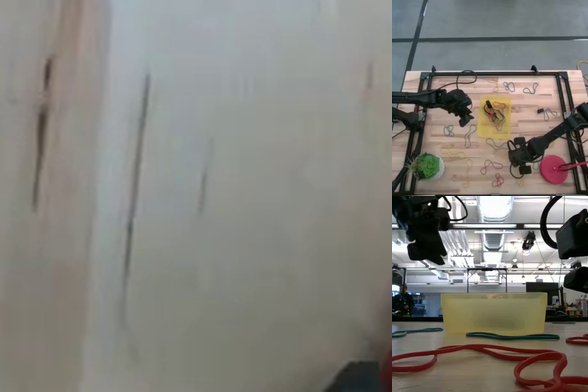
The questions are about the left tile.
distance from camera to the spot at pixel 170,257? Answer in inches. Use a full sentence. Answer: From the viewpoint of this photo, the spot at pixel 170,257 is 4.5 inches away.
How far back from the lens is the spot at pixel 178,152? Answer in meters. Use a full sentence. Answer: The camera sees the spot at pixel 178,152 at a depth of 0.112 meters.
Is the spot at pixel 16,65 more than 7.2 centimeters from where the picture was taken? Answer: Yes.
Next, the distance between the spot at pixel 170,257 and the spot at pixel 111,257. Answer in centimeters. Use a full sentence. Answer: The vector from the spot at pixel 170,257 to the spot at pixel 111,257 has a length of 0.8 centimeters.
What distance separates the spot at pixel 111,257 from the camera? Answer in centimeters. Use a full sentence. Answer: From the viewpoint of this photo, the spot at pixel 111,257 is 11.5 centimeters away.
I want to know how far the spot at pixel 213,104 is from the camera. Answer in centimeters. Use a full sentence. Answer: The z-distance from the camera to the spot at pixel 213,104 is 11.1 centimeters.
